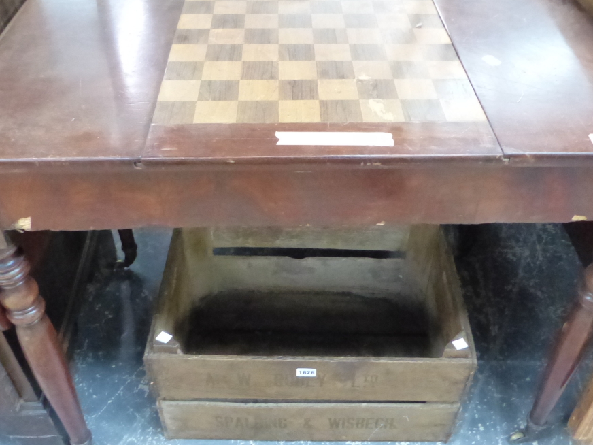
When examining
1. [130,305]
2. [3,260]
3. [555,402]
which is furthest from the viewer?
[130,305]

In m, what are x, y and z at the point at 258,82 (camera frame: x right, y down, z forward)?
(-0.05, -0.19, 0.79)

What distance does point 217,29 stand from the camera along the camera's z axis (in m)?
0.91

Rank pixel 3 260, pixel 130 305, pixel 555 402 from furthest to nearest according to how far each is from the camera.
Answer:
pixel 130 305
pixel 555 402
pixel 3 260

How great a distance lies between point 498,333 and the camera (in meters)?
1.39

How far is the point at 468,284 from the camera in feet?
4.96

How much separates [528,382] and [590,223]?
0.42m

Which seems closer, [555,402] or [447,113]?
[447,113]

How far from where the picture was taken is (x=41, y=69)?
0.82 m

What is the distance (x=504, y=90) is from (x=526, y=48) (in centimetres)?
14

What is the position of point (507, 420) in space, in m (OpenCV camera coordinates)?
(0.44, 0.41, 1.23)

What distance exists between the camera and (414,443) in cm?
120

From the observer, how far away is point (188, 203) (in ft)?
2.43

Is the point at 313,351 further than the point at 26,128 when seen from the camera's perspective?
Yes

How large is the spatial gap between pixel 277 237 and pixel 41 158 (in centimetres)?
73

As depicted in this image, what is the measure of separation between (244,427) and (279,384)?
169 mm

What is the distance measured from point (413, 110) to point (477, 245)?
955mm

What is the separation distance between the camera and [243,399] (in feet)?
3.65

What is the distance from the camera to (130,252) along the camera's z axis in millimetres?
1522

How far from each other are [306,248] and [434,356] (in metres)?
0.37

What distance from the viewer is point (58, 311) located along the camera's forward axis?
121cm

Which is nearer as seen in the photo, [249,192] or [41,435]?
[249,192]

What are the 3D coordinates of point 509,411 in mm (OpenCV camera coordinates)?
(452, 399, 1245)
